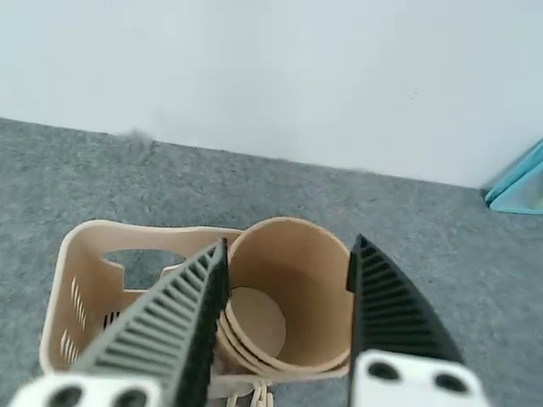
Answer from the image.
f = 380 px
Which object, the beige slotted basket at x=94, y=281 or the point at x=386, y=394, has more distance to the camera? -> It would be the beige slotted basket at x=94, y=281.
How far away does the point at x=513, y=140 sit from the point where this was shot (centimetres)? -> 46.3 centimetres.
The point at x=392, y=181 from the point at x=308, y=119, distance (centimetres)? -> That's roughly 18.5 centimetres.
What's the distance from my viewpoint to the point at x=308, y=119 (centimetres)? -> That's 41.8 centimetres.
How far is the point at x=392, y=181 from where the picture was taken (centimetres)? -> Looks like 53.5 centimetres.
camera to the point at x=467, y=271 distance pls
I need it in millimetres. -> Maybe 488 millimetres.
